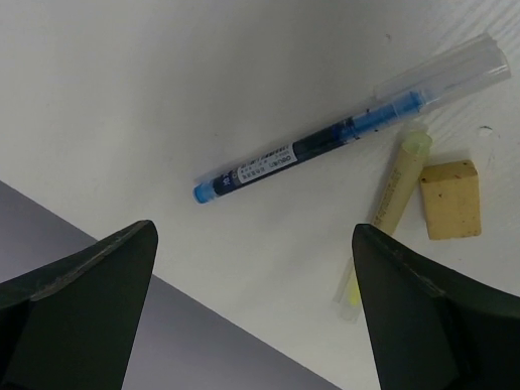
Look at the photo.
Along the tool's pointing axis, how far past the tip is the yellow bar at (398, 190)?
2.5 centimeters.
how far ahead along the gripper direction is the blue pen at (307, 145)
Around 3.8 centimeters to go.
Side offset from my fingertips to the yellow bar at (398, 190)?
Should be 6.1 centimeters right.
Which side of the fingers is the blue pen at (307, 145) on, and how far over?
Just about 2.2 centimeters right.
